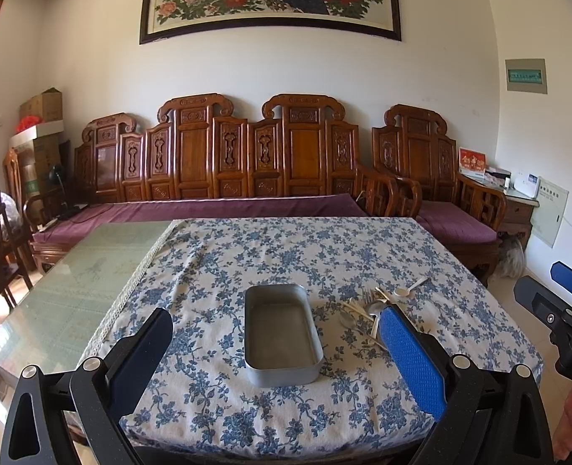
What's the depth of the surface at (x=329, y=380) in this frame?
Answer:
37.2 centimeters.
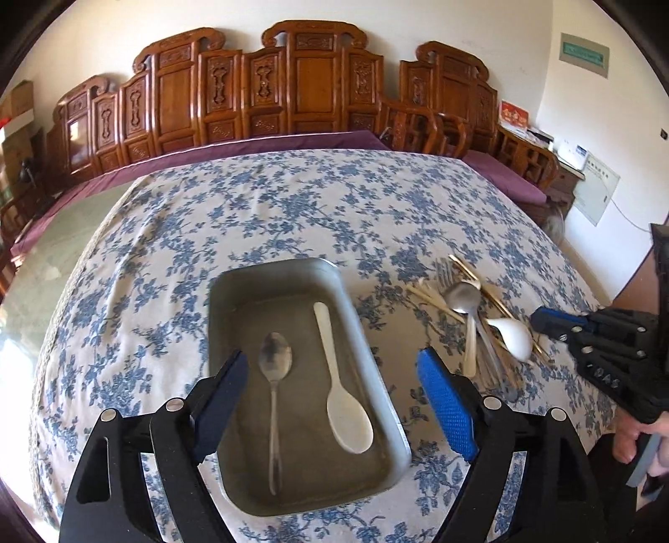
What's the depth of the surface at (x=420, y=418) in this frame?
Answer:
19.9 centimeters.
